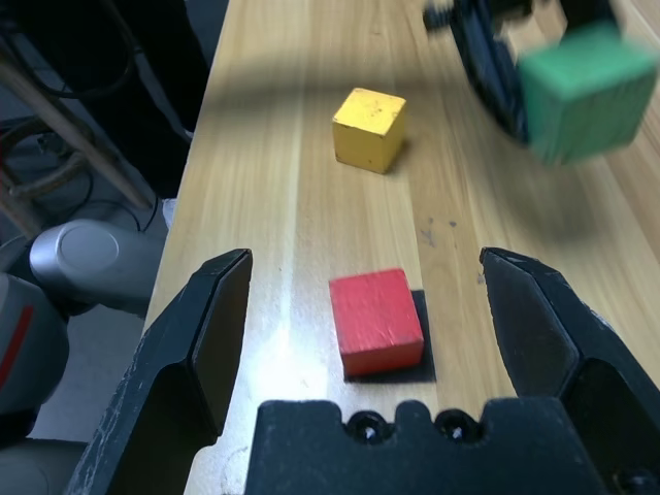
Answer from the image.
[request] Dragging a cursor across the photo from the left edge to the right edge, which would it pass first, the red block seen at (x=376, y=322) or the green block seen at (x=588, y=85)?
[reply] the red block
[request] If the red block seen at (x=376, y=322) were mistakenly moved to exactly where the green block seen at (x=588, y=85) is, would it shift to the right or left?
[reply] right
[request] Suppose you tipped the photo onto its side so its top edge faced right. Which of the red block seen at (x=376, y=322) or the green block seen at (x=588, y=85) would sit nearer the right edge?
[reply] the green block
